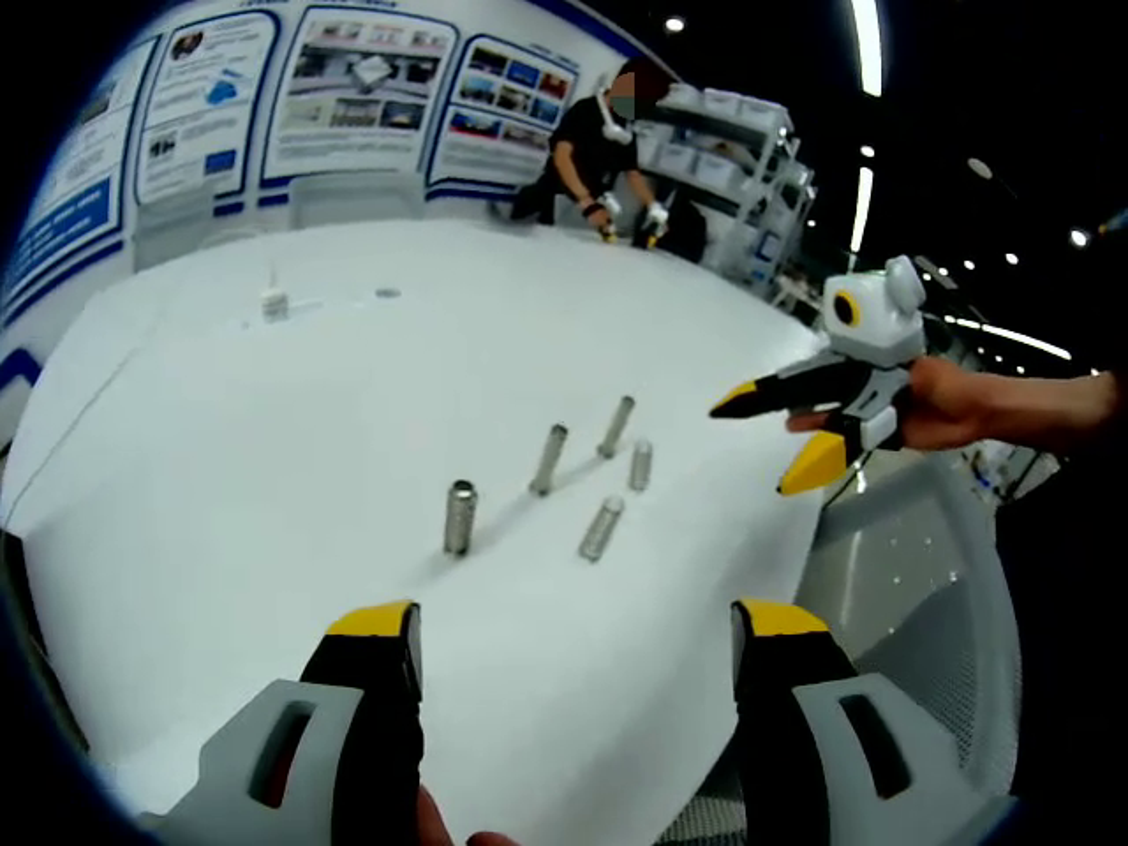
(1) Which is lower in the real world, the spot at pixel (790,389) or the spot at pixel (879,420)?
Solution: spot at pixel (790,389)
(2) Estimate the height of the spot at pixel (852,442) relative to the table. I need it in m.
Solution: 0.139
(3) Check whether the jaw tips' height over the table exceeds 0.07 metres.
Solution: yes
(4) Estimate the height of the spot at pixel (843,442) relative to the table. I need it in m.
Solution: 0.137
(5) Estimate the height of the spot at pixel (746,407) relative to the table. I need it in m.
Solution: 0.085
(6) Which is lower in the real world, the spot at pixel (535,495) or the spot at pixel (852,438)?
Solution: spot at pixel (535,495)
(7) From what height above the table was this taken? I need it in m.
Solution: 0.201
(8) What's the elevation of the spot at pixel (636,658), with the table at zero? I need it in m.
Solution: 0.000
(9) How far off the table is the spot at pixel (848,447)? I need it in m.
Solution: 0.136
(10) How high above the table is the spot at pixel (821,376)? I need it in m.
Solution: 0.142
